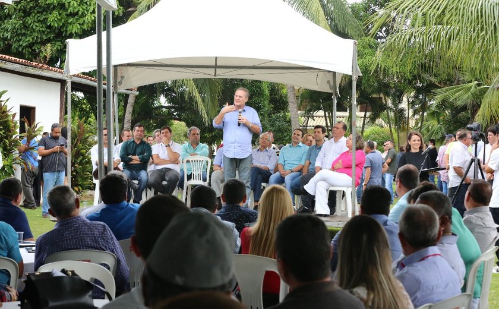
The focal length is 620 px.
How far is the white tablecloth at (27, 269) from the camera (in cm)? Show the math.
Opposite edges: (23, 247), (20, 291)
True size ≈ 31.2 cm
Size in pixels = √((23 − 20)² + (291 − 247)²) = 44 px
Depth = focal length × true size ÷ size in pixels = 620 × 31.2 ÷ 44 = 439.6 cm
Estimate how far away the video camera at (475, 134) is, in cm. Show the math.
Opposite edges: (472, 122), (478, 142)
True size ≈ 31.9 cm
Size in pixels = √((478 − 472)² + (142 − 122)²) = 21 px
Depth = focal length × true size ÷ size in pixels = 620 × 31.9 ÷ 21 = 941.8 cm
